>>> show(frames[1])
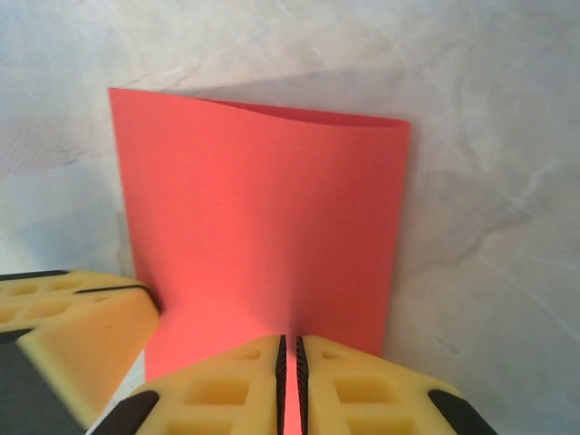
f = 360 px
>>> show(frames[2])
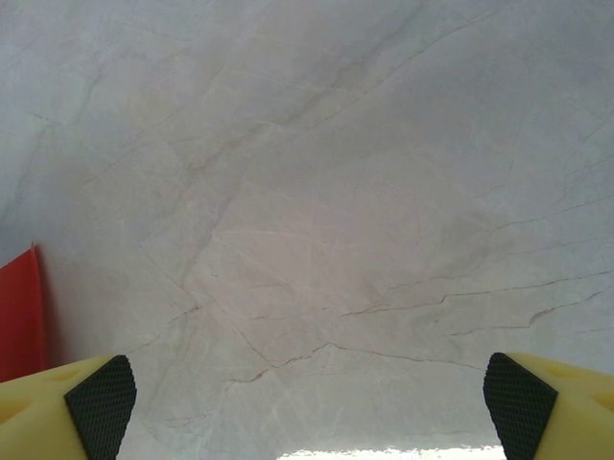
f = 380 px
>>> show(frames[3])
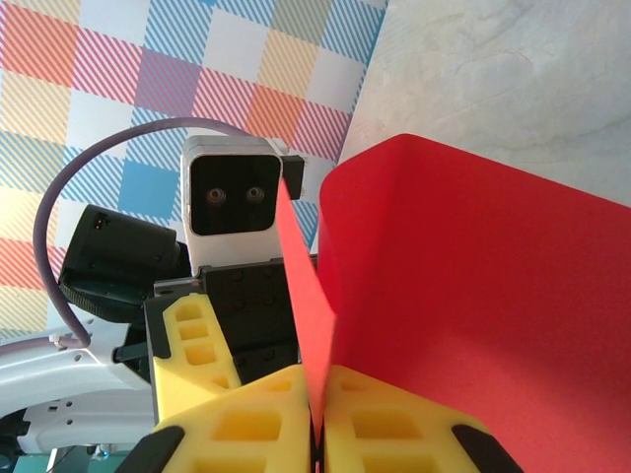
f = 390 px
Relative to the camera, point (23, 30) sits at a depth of 52.4 cm.
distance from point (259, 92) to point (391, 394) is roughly 63.2 cm
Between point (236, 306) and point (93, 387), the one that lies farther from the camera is point (93, 387).
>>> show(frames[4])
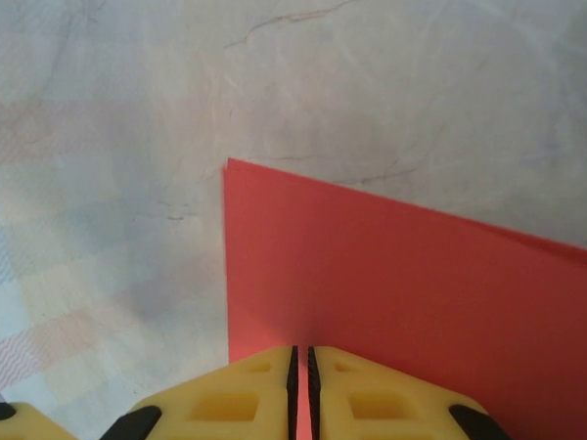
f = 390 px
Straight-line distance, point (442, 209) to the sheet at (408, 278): 1.5 cm.
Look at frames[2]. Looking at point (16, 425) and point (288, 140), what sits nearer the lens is point (16, 425).
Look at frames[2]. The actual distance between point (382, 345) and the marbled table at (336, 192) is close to 7.8 cm.
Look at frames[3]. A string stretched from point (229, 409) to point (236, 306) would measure 12.7 cm.
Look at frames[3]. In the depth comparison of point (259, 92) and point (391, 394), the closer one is point (391, 394).
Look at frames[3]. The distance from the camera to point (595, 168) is 23.9 cm.
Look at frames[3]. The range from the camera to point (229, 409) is 6.9 cm.
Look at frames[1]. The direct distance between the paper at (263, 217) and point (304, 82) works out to 3.3 cm.
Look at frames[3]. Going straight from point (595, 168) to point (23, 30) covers 68.0 cm.
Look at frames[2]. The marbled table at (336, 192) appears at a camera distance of 18.9 cm.
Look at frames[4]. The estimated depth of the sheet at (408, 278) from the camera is 7.1 cm.
